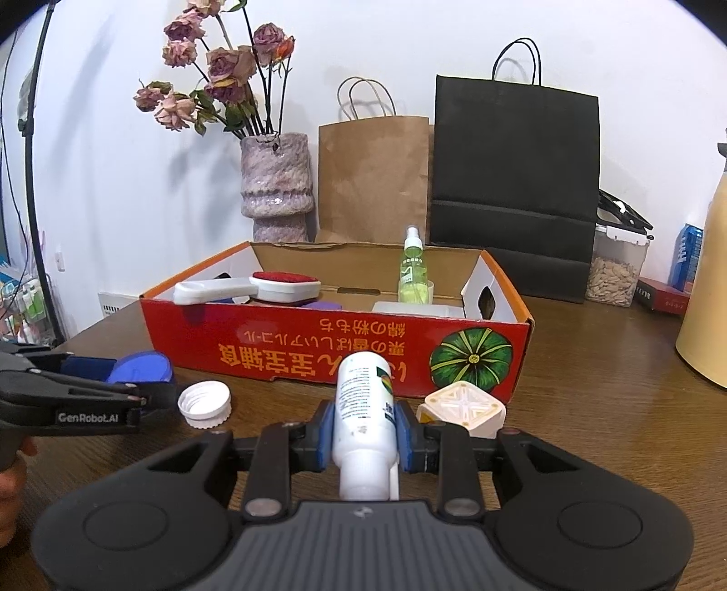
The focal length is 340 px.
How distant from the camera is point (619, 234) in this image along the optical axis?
15.19 inches

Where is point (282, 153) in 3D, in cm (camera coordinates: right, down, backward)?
(-13.8, -29.2, -49.8)

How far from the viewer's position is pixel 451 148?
427mm

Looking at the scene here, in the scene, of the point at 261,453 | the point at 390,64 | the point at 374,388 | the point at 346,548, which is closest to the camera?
the point at 346,548

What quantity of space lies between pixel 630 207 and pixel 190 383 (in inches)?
26.89

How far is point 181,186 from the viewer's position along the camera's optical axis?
0.71m

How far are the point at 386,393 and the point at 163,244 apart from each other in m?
0.91

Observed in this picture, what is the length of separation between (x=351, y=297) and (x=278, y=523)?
403 mm

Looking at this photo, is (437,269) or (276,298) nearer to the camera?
(276,298)

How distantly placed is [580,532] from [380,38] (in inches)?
27.67

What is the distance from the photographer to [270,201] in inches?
20.76

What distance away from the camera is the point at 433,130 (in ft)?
1.58

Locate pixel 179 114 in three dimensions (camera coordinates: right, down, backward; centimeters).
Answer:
(-30.7, -35.5, -41.3)

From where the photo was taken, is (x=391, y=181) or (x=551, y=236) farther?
(x=391, y=181)

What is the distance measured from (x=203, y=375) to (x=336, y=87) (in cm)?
56.3

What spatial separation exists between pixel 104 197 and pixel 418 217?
1023 mm

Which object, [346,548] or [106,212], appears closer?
[346,548]

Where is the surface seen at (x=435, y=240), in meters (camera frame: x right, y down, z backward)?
(0.105, -0.133, -0.487)

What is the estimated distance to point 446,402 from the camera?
19.8 centimetres

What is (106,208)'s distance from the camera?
2.689 ft

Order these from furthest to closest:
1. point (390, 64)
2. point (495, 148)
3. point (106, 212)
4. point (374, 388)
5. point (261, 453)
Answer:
point (106, 212) > point (390, 64) > point (495, 148) > point (374, 388) > point (261, 453)

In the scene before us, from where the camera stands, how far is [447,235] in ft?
1.57

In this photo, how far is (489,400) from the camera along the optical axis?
19.8 centimetres
